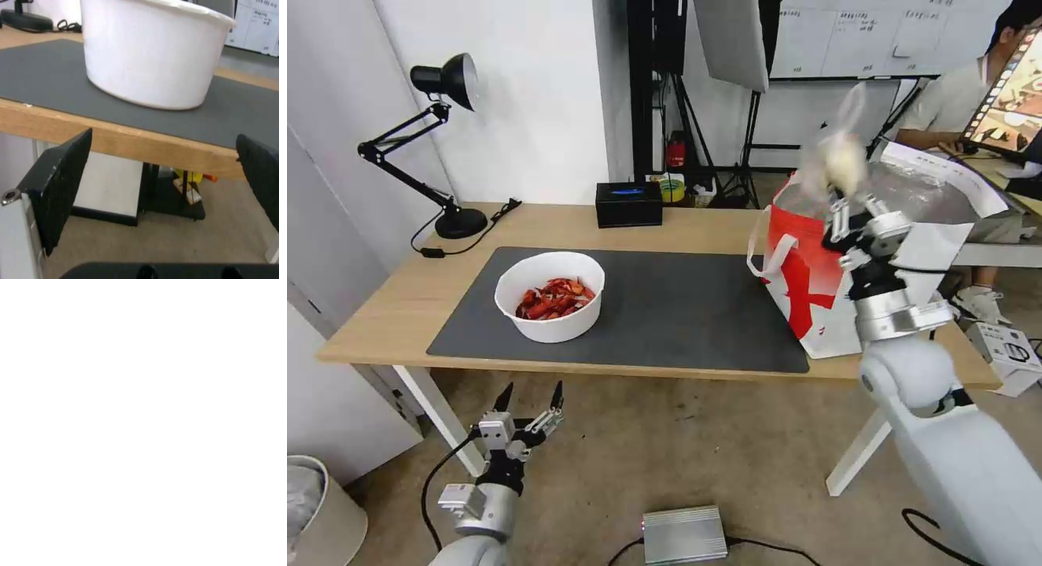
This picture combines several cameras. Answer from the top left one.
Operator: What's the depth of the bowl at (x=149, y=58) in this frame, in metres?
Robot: ~0.215m
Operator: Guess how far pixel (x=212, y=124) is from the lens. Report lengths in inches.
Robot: ~9.6in
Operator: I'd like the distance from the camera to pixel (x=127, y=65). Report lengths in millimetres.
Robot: ~223mm
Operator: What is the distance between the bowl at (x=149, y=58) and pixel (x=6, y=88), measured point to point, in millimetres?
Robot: ~165mm
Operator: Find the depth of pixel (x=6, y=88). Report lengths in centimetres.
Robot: ~22.1cm
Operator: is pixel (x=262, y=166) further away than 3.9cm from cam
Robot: yes
